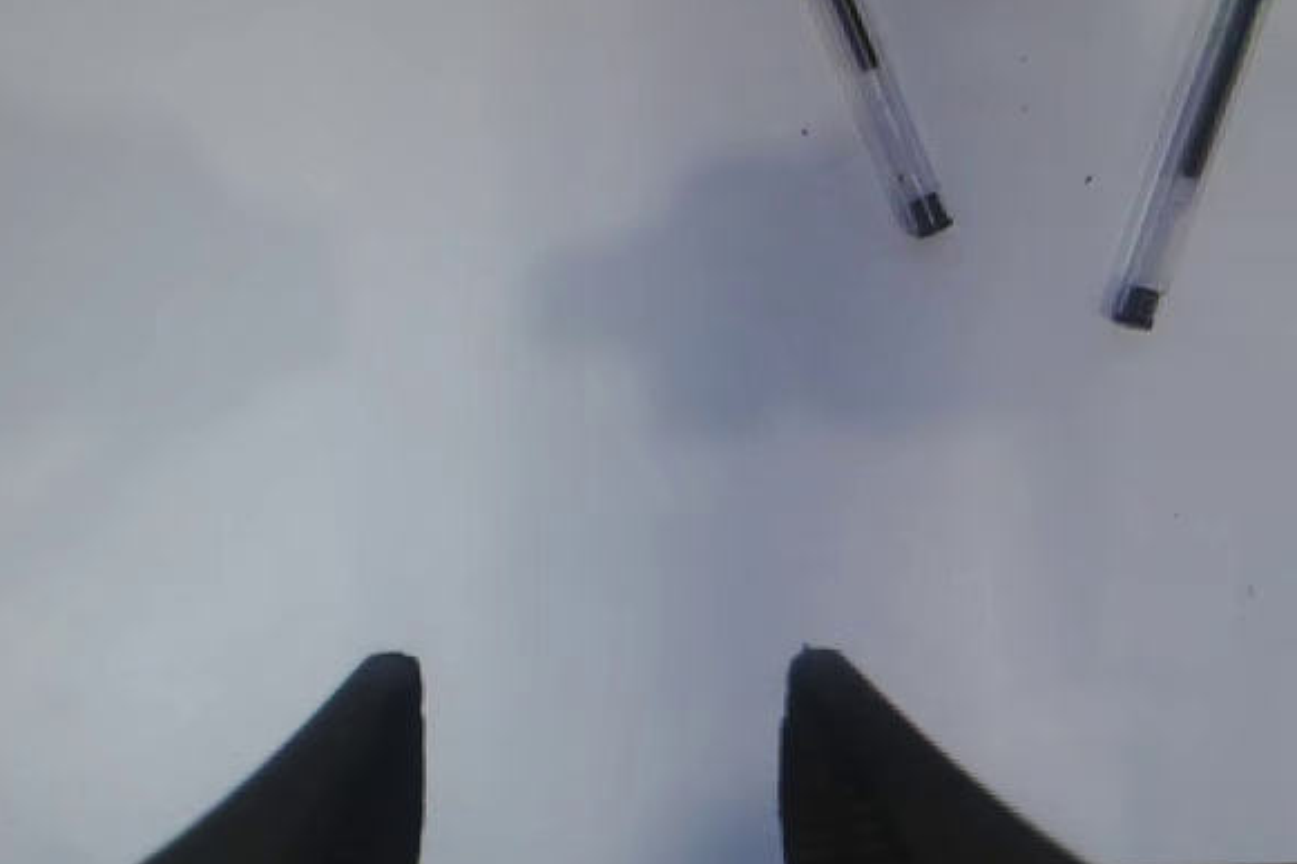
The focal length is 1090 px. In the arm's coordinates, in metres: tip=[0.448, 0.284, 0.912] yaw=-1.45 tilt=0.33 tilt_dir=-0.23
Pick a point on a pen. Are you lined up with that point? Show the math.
Pen: pixel (1197, 132)
Spot straight below the gripper: (530, 541)
Gap right in the image ≈ 0.158 m
Gap up in the image ≈ 0.097 m
Image right, in the arm's axes = (cos(yaw), sin(yaw)) = (cos(-1.45), sin(-1.45)) = (0.121, -0.993)
Image up, in the arm's axes = (-sin(yaw), cos(yaw)) = (0.993, 0.121)
Move = gap right × image right + gap up × image up = 0.158 × (0.121, -0.993) + 0.097 × (0.993, 0.121) = (0.115, -0.145) m
Goal = tip + move = (0.448, 0.284) + (0.115, -0.145) = (0.563, 0.139) m
Distance to move = √(0.115² + (-0.145)²) = 0.185 m
Lined up (within 0.02 m)? 0.185 ≥ 0.02, so no
